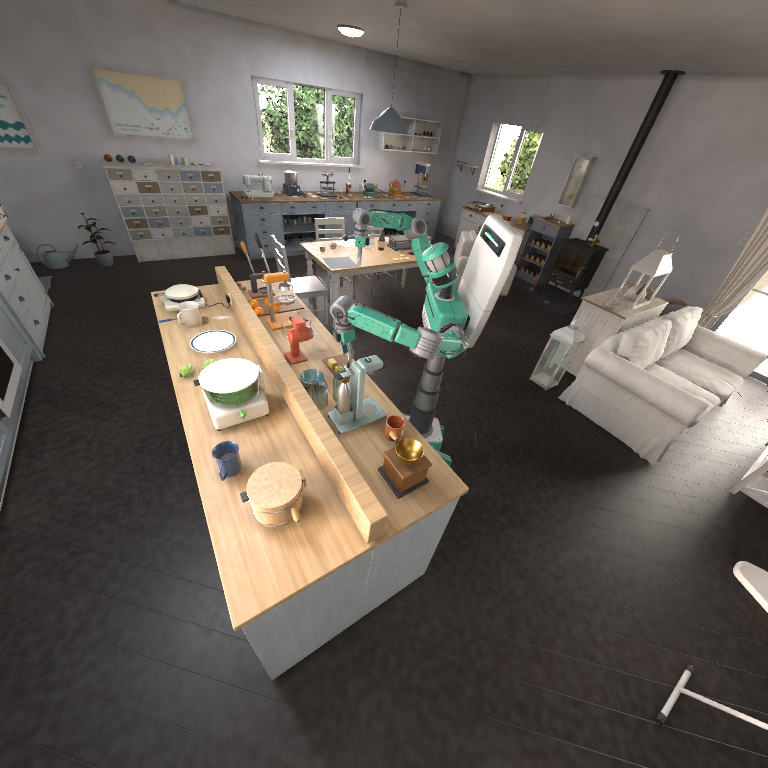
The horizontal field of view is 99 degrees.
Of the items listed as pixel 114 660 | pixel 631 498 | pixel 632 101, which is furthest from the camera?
pixel 632 101

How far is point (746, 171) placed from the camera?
146.76 inches

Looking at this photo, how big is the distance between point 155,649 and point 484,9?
15.817ft

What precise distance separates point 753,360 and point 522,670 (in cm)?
372.1

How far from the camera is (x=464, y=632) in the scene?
68.90 inches

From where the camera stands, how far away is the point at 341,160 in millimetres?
5864

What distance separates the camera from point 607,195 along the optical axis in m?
4.669

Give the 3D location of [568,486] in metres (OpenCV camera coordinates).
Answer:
(1.438, 0.799, 2.556)

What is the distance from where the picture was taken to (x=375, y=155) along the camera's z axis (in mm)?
6068

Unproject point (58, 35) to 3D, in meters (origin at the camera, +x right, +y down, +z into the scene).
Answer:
(-3.525, -3.774, 3.551)

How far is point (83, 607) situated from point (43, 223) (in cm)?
512.2

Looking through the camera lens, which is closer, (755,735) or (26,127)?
(755,735)

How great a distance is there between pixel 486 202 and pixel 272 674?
761.3 cm

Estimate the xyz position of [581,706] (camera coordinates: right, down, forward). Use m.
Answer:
(0.947, 1.546, 1.572)

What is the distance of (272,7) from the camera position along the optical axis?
3.484 meters

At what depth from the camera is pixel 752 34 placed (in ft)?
7.843

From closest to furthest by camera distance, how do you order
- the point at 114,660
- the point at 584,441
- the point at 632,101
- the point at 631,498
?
1. the point at 114,660
2. the point at 631,498
3. the point at 584,441
4. the point at 632,101

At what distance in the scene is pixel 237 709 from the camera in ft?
4.730

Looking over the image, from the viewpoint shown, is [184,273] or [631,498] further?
[184,273]

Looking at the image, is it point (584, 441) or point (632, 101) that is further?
point (632, 101)

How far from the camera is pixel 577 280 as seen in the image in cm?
502.7

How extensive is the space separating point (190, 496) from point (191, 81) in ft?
17.346

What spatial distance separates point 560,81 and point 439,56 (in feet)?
6.180
